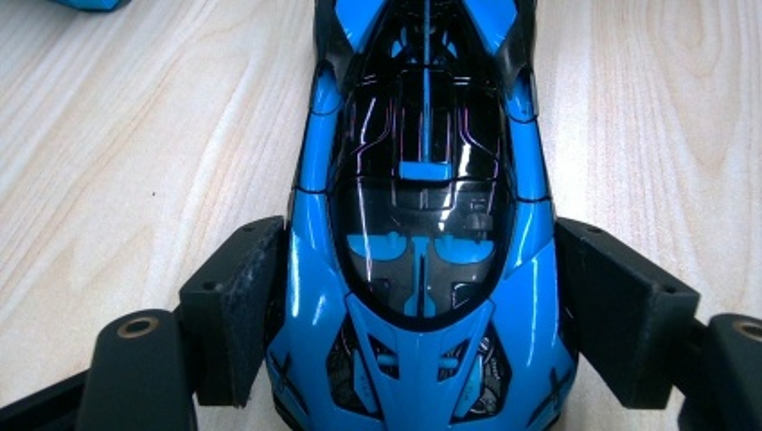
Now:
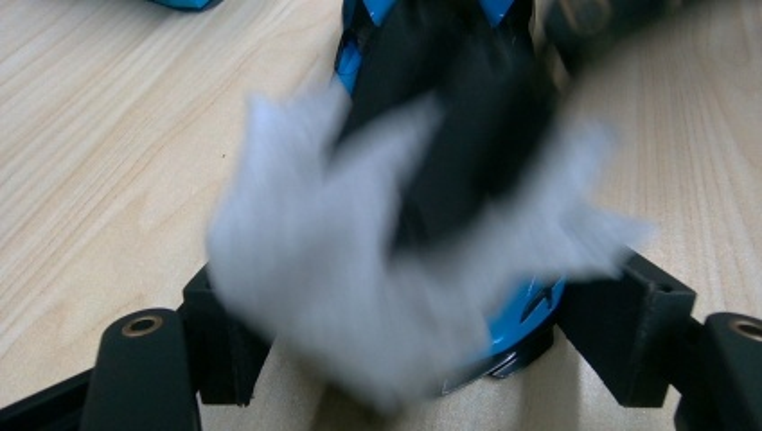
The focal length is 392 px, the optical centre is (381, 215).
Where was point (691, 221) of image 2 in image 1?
[638, 233]
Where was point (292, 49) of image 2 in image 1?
[218, 55]
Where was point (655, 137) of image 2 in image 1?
[605, 138]
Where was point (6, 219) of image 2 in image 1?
out of view
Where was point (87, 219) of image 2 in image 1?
[10, 281]
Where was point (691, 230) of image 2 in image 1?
[637, 243]
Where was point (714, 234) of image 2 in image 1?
[659, 245]
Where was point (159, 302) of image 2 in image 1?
hidden
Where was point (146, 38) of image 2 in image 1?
[51, 50]
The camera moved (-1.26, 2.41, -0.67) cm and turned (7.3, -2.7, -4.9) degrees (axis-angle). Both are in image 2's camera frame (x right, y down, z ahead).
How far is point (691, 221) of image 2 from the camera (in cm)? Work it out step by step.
In image 1: (638, 233)
Lens distortion: small
With the camera's turn undone = (638, 233) rotated by (-7.3, 2.7, 4.9) degrees = (665, 309)
Parallax in y = 309 - 221 = 88 px
Pixels from centre = 309 - 215 = 94 px
Depth = (focal length · move down - pixels from centre · move ahead) / parallax = (392 · 2.41 - 94 · (-0.67)) / 88 = (944.72 - (-62.98)) / 88 = 1007.7 / 88 = 11.5 cm
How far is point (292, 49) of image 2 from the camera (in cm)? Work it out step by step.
In image 1: (218, 55)
Lens distortion: small
With the camera's turn undone = (218, 55) rotated by (-7.3, 2.7, 4.9) degrees = (257, 101)
Parallax in y = 101 - 49 = 52 px
Pixels from centre = 101 - 215 = -114 px
Depth = (focal length · move down - pixels from centre · move ahead) / parallax = (392 · 2.41 - (-114) · (-0.67)) / 52 = (944.72 - 76.38) / 52 = 868.34 / 52 = 16.7 cm
